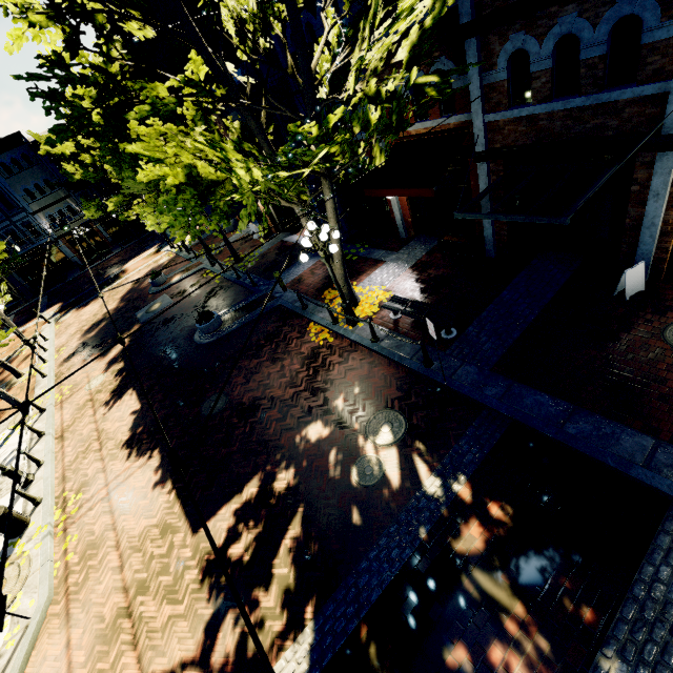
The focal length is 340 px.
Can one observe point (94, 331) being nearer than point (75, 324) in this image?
Yes

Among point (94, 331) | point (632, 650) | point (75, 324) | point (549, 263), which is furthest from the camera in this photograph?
point (75, 324)

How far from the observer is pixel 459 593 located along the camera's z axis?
17.6 ft

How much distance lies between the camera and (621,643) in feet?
14.5

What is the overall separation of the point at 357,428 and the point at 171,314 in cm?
1384

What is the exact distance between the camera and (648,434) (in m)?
5.93

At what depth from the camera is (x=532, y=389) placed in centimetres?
731

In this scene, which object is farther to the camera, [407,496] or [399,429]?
[399,429]

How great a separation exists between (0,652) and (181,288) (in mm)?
16571

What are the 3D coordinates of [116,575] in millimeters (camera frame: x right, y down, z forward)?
(-5105, 5543, 7797)

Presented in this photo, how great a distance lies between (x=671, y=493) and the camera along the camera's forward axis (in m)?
5.21

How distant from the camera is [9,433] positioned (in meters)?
14.5

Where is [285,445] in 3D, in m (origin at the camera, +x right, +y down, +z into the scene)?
(-1.33, 2.85, 8.80)

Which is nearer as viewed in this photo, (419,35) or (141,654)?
(419,35)

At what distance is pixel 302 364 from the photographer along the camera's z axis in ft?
36.1

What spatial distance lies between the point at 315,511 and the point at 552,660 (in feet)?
14.2

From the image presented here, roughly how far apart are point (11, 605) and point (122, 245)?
1458 inches

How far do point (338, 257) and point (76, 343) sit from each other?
60.4 ft

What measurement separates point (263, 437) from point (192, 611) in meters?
3.81

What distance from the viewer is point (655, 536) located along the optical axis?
16.5 feet

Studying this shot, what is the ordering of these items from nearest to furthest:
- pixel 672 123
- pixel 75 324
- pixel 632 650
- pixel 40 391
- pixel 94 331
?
pixel 632 650, pixel 672 123, pixel 40 391, pixel 94 331, pixel 75 324

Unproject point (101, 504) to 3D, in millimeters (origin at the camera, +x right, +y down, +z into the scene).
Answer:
(-6733, 4805, 9641)

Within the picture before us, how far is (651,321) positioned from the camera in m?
7.52
